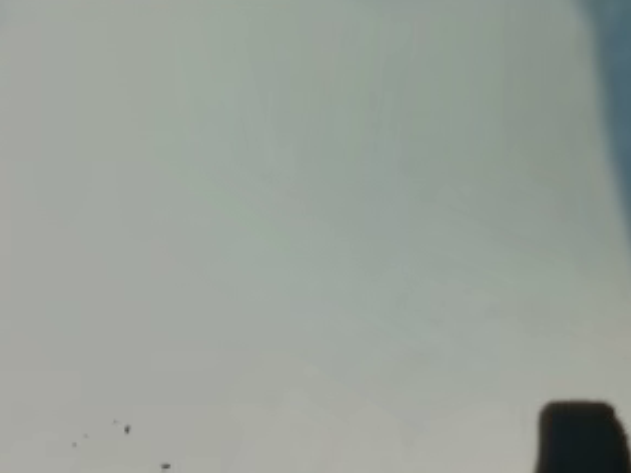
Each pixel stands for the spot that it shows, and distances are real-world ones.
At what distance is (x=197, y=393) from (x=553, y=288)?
3.79 inches

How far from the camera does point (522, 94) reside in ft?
0.974

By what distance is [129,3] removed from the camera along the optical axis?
0.291 metres

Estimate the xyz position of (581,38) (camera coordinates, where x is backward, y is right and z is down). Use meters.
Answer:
(-0.296, 0.072, -0.053)

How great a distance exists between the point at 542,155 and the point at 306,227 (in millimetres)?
66

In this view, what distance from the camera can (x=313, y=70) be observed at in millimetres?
294

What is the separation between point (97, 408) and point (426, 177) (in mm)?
101

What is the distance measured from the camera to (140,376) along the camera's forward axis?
0.299 metres

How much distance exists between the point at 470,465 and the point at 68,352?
0.107 meters

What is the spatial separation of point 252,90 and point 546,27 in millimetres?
80

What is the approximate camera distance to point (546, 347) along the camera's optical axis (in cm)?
30.3

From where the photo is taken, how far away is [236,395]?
30.0 cm

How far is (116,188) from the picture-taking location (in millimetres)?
295

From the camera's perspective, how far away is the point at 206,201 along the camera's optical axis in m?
0.296

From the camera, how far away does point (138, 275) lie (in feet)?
0.973

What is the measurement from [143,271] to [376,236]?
0.196 feet

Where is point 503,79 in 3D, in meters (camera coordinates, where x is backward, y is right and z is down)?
(-0.296, 0.050, -0.042)

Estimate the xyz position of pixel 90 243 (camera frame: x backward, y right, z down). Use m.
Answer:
(-0.295, -0.056, 0.001)
